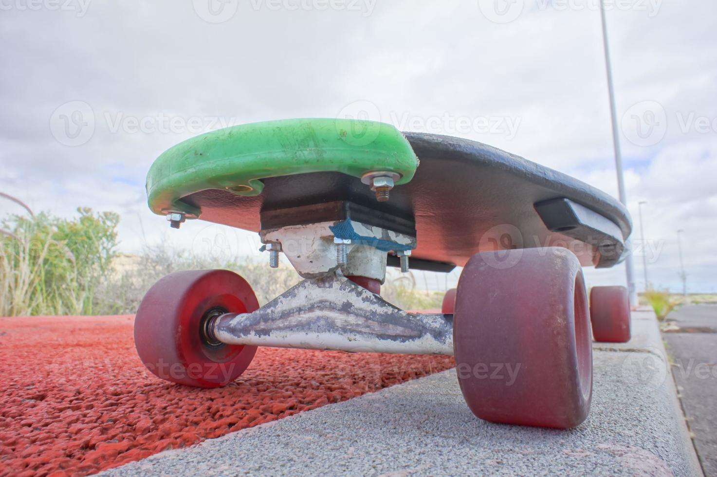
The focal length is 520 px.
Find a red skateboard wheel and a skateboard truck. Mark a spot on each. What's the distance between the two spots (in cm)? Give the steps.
Red skateboard wheel: at (524, 338), depth ≈ 18.8 cm
Skateboard truck: at (334, 322), depth ≈ 24.9 cm
Gap in the image plane ≈ 7.2 cm
Depth gap = 24.9 − 18.8 = 6.1 cm
Total distance = √(gap in the image plane² + depth gap²) = √(7.2² + 6.1²) = 9.4 cm
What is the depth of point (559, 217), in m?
0.301
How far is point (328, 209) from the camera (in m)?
0.266
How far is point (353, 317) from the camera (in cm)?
24.9
